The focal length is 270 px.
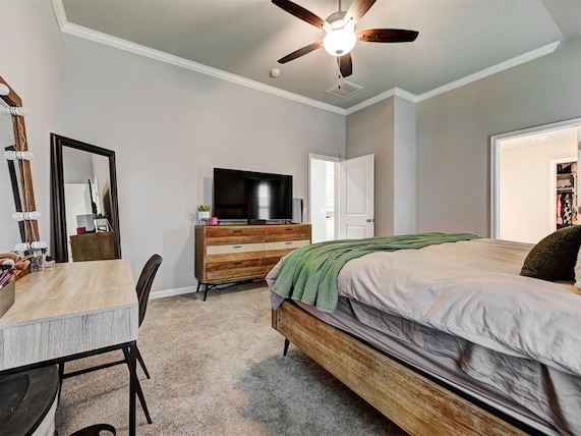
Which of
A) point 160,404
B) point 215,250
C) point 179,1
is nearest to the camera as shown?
point 160,404

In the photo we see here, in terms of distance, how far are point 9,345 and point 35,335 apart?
0.20 feet

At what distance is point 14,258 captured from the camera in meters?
1.35

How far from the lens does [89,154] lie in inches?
111

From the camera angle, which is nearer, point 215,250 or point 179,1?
point 179,1

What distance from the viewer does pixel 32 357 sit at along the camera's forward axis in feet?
2.85

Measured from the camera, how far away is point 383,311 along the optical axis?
3.95 feet

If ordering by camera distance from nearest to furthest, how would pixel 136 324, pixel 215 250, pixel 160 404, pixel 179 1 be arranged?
pixel 136 324, pixel 160 404, pixel 179 1, pixel 215 250

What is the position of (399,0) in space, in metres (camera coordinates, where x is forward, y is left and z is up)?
(2.44, -0.99, 1.97)

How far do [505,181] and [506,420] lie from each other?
6440 mm

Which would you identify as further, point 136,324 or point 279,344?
point 279,344

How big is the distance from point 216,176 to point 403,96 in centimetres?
323

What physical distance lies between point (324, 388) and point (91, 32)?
4.09m

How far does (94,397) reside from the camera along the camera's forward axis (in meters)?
1.58

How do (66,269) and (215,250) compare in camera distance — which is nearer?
(66,269)

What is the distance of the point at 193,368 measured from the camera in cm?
187

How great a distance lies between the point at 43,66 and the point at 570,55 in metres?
5.25

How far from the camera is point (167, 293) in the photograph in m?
3.44

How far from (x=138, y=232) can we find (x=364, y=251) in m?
2.80

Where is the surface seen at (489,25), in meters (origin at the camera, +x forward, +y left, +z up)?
(2.80, -2.08, 2.00)

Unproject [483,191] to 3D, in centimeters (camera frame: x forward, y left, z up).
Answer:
(369, -267, 37)

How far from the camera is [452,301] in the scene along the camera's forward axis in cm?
96

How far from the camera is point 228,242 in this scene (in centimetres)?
337
